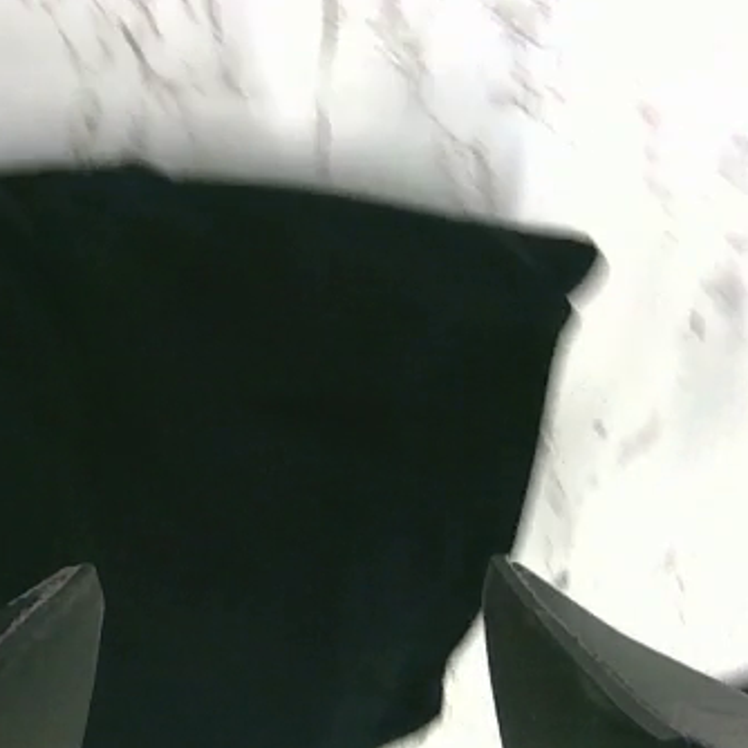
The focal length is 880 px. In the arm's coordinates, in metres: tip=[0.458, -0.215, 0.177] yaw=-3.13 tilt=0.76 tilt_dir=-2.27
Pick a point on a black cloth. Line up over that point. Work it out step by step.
Black cloth: at (256, 401)
Where the gripper would land: (38, 398)
Offset right in the image ≈ 0.069 m
Offset up in the image ≈ -0.009 m
Image right, in the arm's axes = (cos(yaw), sin(yaw)) = (cos(-3.13), sin(-3.13)) = (-1.000, -0.012)
Image up, in the arm's axes = (-sin(yaw), cos(yaw)) = (0.012, -1.000)
Move = offset right × image right + offset up × image up = 0.069 × (-1.000, -0.012) + (-0.009) × (0.012, -1.000) = (-0.069, 0.008) m
New position = tip + move = (0.458, -0.215) + (-0.069, 0.008) = (0.389, -0.207) m
Length of the move = √((-0.069)² + 0.008²) = 0.069 m
Lined up before moving (within 0.02 m)? 0.069 ≥ 0.02, so no
